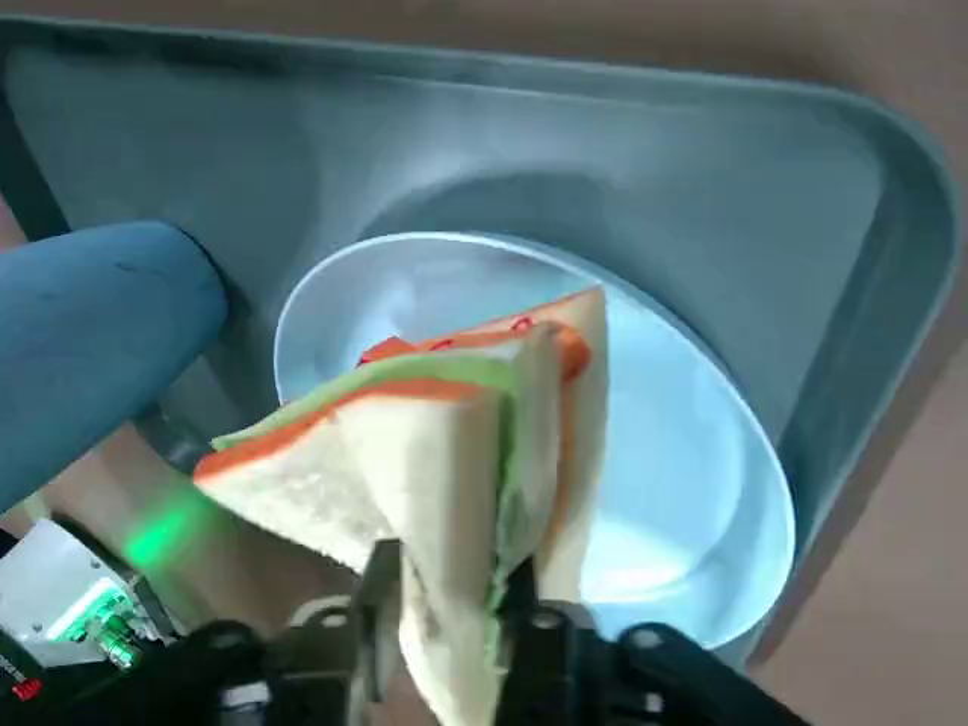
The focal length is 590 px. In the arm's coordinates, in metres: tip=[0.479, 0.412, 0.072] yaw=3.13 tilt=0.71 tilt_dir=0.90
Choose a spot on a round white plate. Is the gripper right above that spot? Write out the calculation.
Round white plate: pixel (666, 501)
Spot straight below the gripper: (553, 414)
Gap right in the image ≈ 0.044 m
Gap up in the image ≈ -0.015 m
Image right, in the arm's axes = (cos(yaw), sin(yaw)) = (cos(3.13), sin(3.13)) = (-1.000, 0.012)
Image up, in the arm's axes = (-sin(yaw), cos(yaw)) = (-0.012, -1.000)
Move = gap right · image right + gap up · image up = 0.044 · (-1.000, 0.012) + (-0.015) · (-0.012, -1.000) = (-0.044, 0.016) m
Goal = tip + move = (0.479, 0.412) + (-0.044, 0.016) = (0.435, 0.428) m
Length of the move = √((-0.044)² + 0.016²) = 0.047 m
Lined up (within 0.02 m)? 0.047 ≥ 0.02, so no
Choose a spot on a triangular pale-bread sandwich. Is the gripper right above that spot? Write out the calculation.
Triangular pale-bread sandwich: pixel (456, 456)
Spot straight below the gripper: (553, 414)
Gap right in the image ≈ 0.012 m (as if seen from straight overhead; perspective puts the point's pixel left of the landing spot)
Gap up in the image ≈ 0.063 m (as if seen from straight overhead; perspective puts the point's pixel below the landing spot)
Image right, in the arm's axes = (cos(yaw), sin(yaw)) = (cos(3.13), sin(3.13)) = (-1.000, 0.012)
Image up, in the arm's axes = (-sin(yaw), cos(yaw)) = (-0.012, -1.000)
Move = gap right · image right + gap up · image up = 0.012 · (-1.000, 0.012) + 0.063 · (-0.012, -1.000) = (-0.013, -0.063) m
Goal = tip + move = (0.479, 0.412) + (-0.013, -0.063) = (0.466, 0.349) m
Length of the move = √((-0.013)² + (-0.063)²) = 0.064 m
Lined up (within 0.02 m)? 0.064 ≥ 0.02, so no
